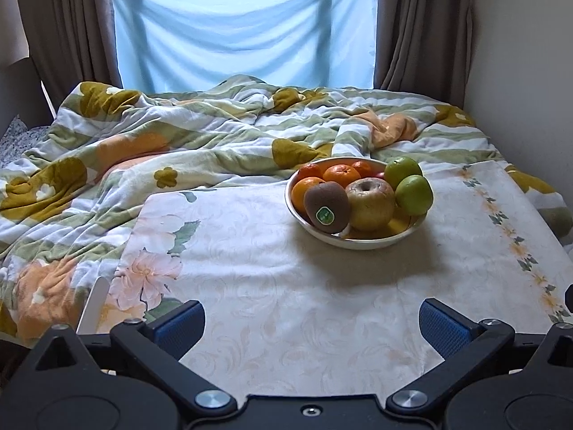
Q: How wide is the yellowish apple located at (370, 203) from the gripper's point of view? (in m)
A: 0.058 m.
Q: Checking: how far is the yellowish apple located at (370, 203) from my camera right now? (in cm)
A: 39.5 cm.
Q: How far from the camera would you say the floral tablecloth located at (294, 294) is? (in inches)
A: 14.4 in.
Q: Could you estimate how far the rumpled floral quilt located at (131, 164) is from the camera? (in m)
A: 0.835 m.
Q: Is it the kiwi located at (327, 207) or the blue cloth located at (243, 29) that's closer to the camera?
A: The kiwi.
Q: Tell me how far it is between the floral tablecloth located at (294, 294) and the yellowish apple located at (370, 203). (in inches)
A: 5.5 in.
